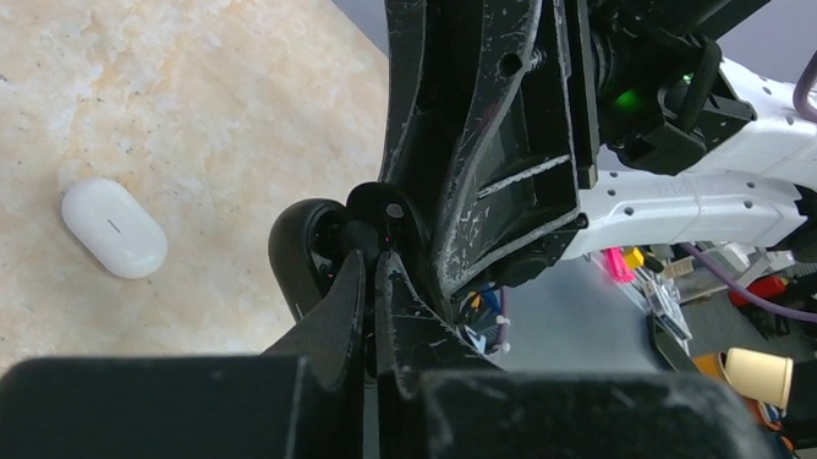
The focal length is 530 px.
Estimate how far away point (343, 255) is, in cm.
15.9
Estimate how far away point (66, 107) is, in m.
0.341
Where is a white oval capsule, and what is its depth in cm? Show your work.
Pixel: (108, 220)
Edge pixels: (74, 184), (154, 270)
Size in the image = sqrt((154 - 74)^2 + (270 - 184)^2) = 117 px
Actual size ≈ 6.7 cm
Depth = focal length * actual size / size in the image = 530 * 6.7 / 117 = 30.4 cm
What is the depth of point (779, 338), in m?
4.637
